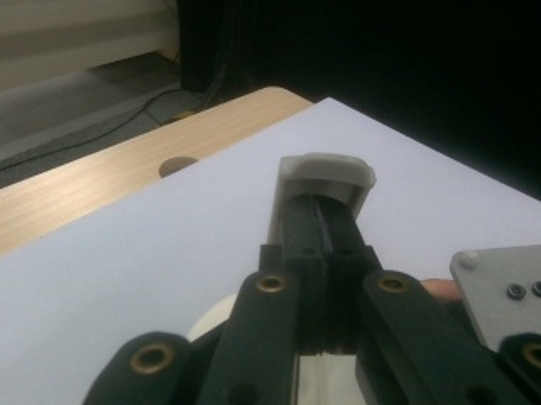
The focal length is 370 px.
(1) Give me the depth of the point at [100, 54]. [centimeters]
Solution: 142.3 cm.
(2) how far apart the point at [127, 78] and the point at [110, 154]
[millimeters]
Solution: 1683 mm.
